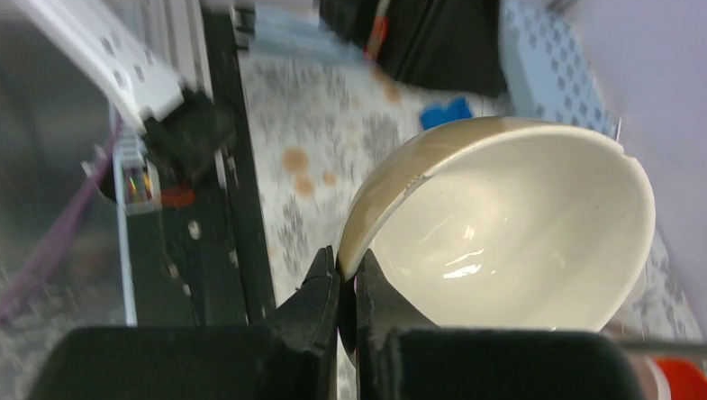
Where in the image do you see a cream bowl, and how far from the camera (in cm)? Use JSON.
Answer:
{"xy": [505, 231], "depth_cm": 18.2}

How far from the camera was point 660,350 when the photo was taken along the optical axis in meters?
0.500

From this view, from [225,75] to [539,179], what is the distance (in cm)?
50.7

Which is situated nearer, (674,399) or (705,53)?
(674,399)

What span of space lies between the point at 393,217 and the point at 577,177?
0.241 feet

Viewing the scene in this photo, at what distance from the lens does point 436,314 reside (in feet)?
0.579

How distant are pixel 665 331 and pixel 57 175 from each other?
925 millimetres

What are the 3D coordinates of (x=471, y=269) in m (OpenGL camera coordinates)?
(0.057, -0.034, -0.187)

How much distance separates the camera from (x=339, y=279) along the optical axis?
110 mm

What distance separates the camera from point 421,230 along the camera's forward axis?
0.181 m

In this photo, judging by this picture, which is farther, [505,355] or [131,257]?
[131,257]

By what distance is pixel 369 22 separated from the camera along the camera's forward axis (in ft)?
0.617

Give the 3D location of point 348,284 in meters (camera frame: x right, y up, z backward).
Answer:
(-0.001, -0.023, -0.104)

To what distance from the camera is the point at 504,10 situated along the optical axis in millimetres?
713

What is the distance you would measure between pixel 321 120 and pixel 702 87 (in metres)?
0.615

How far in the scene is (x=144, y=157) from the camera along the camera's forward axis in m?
0.487

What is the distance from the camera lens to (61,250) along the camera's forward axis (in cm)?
42.7

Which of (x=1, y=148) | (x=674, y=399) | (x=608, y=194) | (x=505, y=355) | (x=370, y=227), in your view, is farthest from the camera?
(x=674, y=399)
